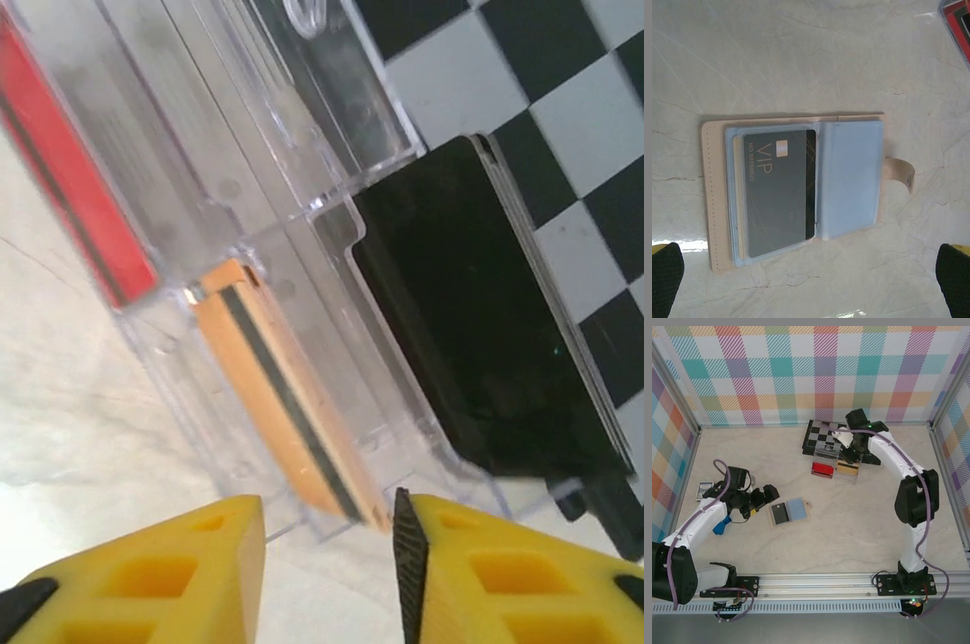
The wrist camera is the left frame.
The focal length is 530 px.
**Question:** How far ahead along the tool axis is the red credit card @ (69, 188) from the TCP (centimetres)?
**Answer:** About 11.7 centimetres

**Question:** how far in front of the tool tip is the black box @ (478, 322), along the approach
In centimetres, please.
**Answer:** About 4.9 centimetres

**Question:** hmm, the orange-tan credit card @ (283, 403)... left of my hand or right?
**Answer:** Left

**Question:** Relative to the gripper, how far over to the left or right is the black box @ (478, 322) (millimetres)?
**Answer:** Right by 36 millimetres

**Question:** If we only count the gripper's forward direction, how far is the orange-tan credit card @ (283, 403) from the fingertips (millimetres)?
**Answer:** About 65 millimetres

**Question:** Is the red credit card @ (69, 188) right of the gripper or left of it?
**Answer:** Left

